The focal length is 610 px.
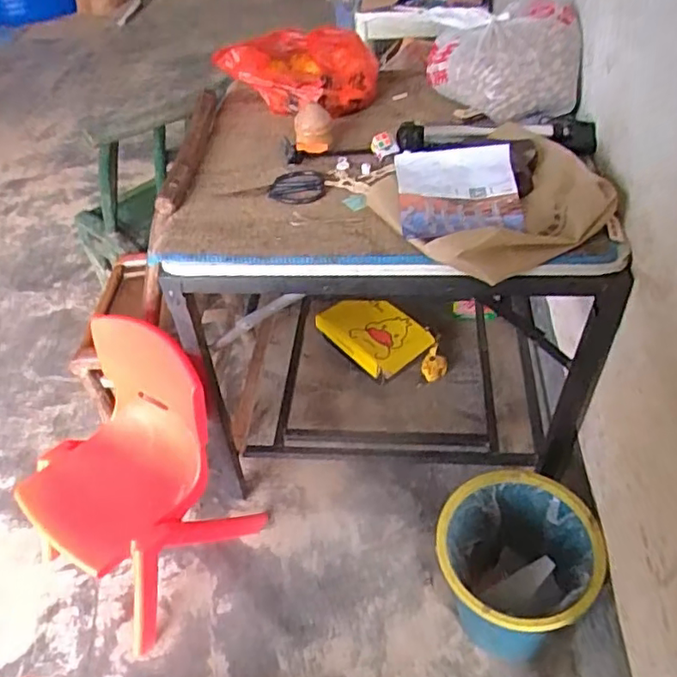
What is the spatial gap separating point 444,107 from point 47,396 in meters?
1.284

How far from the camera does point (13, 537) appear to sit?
1354mm

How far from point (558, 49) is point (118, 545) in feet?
3.769

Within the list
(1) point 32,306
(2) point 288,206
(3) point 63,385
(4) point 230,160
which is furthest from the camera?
(1) point 32,306

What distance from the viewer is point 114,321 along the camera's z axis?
1115mm

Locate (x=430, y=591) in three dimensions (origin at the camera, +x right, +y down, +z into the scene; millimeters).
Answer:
(181, 495, 1191)

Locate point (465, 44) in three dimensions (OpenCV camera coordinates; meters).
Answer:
(0.231, -0.536, 1.109)

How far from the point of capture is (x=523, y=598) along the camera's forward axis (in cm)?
100.8

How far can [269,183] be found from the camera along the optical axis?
3.396 ft

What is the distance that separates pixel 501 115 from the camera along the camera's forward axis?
3.591ft

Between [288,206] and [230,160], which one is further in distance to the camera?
[230,160]

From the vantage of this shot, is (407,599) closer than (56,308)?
Yes

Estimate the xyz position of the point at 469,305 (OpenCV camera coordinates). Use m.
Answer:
(0.370, -0.093, 1.720)

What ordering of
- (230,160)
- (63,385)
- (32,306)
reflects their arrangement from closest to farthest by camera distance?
(230,160) < (63,385) < (32,306)

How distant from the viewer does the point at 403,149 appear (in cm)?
100.8

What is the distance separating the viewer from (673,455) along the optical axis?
2.237ft

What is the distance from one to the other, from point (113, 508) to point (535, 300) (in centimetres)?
97.7

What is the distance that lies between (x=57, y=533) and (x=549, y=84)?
1.165 m

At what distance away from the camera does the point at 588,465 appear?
1049 mm

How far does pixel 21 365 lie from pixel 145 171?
1.111 m

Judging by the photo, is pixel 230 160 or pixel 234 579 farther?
pixel 234 579

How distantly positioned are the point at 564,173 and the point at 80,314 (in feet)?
5.073

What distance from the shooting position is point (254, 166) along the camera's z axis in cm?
107.5
